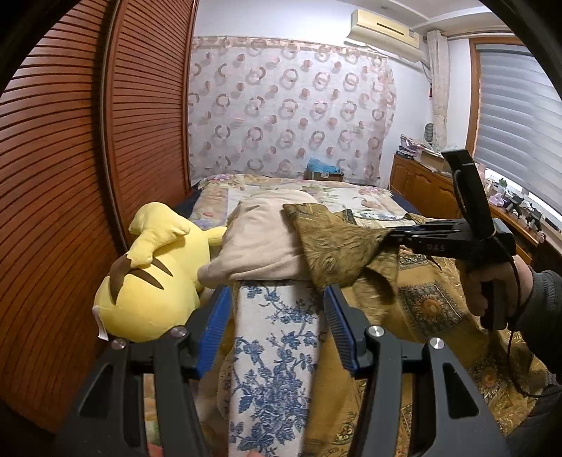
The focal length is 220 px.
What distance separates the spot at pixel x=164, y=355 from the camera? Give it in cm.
5.7
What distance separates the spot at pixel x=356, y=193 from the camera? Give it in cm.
143.1
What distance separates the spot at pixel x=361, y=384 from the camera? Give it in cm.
14.8
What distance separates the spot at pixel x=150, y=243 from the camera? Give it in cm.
41.0
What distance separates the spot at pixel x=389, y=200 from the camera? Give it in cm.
139.4
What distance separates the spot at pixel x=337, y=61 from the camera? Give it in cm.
158.7
